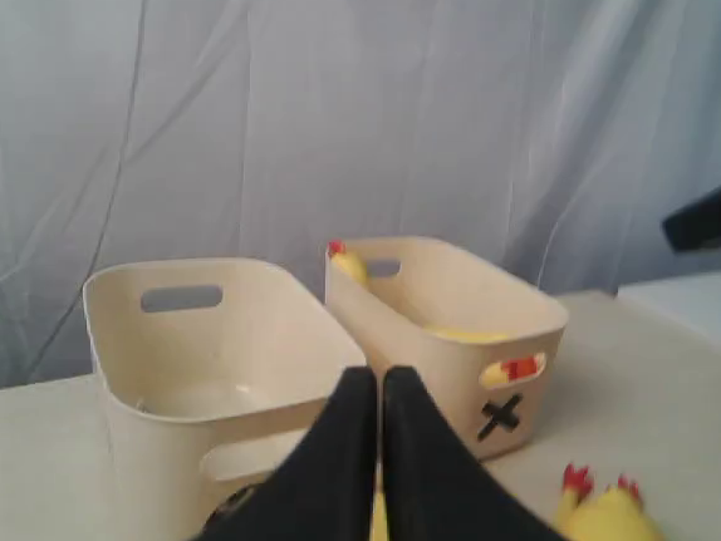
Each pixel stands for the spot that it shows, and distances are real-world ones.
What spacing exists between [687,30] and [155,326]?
0.994m

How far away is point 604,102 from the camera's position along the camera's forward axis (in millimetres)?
1035

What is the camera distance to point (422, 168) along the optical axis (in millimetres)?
923

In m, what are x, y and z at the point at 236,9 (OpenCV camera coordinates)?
(-0.142, -0.300, 0.707)

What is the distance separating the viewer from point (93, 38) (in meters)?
0.650

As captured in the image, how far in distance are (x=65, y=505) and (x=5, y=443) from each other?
99 mm

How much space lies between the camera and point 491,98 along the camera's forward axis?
36.58 inches

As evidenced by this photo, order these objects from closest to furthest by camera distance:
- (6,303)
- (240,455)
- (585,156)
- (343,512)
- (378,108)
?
1. (343,512)
2. (240,455)
3. (6,303)
4. (378,108)
5. (585,156)

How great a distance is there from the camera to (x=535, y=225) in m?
1.082

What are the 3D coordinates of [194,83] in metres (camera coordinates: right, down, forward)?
(-0.194, -0.218, 0.719)

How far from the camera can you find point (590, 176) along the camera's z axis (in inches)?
43.13

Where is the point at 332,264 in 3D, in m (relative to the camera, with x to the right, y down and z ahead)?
(-0.029, -0.007, 0.638)

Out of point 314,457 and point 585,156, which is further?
point 585,156

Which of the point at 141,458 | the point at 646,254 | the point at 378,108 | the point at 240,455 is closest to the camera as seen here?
the point at 141,458

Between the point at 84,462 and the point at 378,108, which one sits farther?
the point at 378,108

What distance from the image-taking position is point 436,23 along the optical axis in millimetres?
834

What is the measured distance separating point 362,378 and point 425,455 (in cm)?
2.7

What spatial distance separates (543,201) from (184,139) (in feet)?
2.042

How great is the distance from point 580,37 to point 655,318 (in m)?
0.463

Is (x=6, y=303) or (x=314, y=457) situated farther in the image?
(x=6, y=303)

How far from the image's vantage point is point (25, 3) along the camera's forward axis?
60.9 centimetres

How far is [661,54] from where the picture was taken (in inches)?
41.14

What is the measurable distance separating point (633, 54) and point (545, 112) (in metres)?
0.192
